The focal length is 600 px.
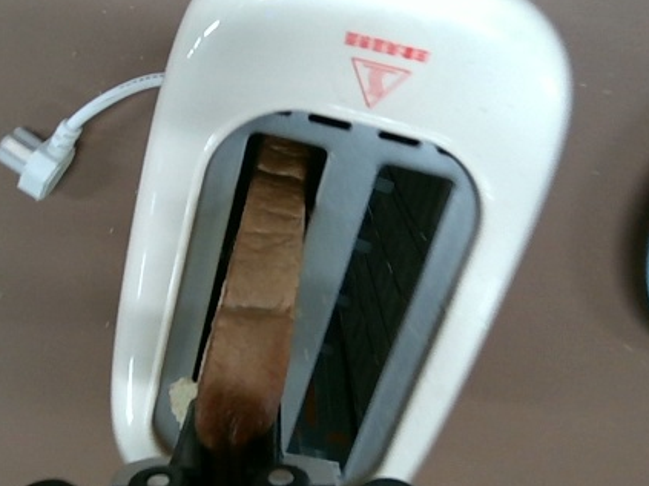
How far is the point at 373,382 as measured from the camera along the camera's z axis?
8.78 inches

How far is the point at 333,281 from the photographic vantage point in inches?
7.81

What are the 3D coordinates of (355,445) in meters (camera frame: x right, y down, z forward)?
(0.011, 0.077, 0.233)

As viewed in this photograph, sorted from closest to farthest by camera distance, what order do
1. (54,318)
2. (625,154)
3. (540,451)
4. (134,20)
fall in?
(134,20), (625,154), (54,318), (540,451)

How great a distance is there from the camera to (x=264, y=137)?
189mm

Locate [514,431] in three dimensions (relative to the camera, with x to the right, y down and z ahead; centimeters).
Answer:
(13.3, 13.3, 44.1)

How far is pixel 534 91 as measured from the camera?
0.566 ft

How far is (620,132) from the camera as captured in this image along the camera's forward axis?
348 mm

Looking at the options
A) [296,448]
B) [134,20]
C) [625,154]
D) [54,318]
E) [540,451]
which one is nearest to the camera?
[296,448]

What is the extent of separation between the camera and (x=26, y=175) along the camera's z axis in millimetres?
308

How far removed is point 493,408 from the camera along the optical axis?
43.1 cm

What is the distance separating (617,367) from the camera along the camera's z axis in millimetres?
421

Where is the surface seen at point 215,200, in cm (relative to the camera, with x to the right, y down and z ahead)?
(-3.4, -1.3, 18.0)

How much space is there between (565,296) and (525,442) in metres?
0.120

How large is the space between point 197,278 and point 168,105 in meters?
0.057

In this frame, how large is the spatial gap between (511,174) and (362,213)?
4.6 cm

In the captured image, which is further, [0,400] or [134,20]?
[0,400]

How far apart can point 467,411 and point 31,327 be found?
304 millimetres

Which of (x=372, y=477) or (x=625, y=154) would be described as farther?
(x=625, y=154)

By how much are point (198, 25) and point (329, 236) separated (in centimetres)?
7.6

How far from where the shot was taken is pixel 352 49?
160 millimetres

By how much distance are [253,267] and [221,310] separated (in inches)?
0.66

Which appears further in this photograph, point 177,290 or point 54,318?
point 54,318
